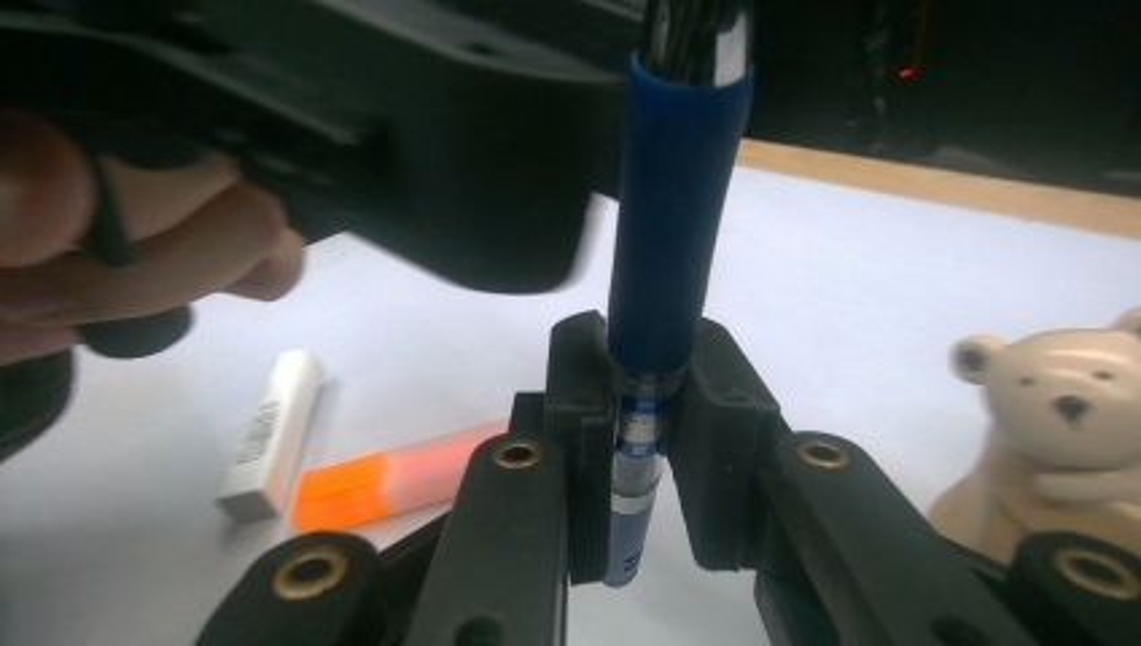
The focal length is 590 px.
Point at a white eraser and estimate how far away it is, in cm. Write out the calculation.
Location: (270, 432)
Endpoints: (250, 427), (300, 448)
Span in pixels = sqrt((300 - 250)^2 + (448 - 427)^2) = 54 px
Physical span ≈ 2.3 cm
Depth = focal length * physical span / span in pixels = 590 * 2.3 / 54 = 25.1 cm
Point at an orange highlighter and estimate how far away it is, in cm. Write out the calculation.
Location: (391, 485)
Endpoints: (394, 450), (409, 510)
Span in pixels = sqrt((409 - 394)^2 + (510 - 450)^2) = 62 px
Physical span ≈ 2.5 cm
Depth = focal length * physical span / span in pixels = 590 * 2.5 / 62 = 23.8 cm
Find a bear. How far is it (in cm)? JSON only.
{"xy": [1064, 397], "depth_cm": 10.2}
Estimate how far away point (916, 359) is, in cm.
25.5
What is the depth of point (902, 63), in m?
1.751
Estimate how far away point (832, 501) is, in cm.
6.2
